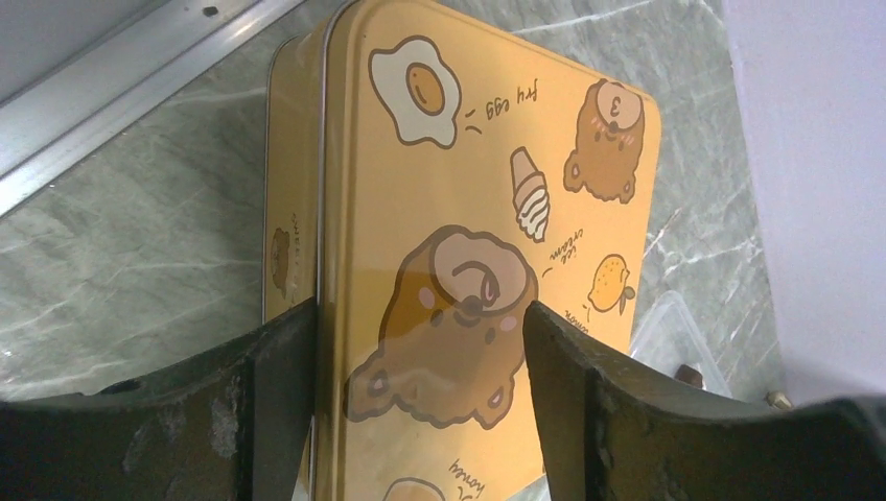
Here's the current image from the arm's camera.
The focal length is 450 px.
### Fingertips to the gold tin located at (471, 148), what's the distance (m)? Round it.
0.05 meters.

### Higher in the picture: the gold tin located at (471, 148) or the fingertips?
The gold tin located at (471, 148).

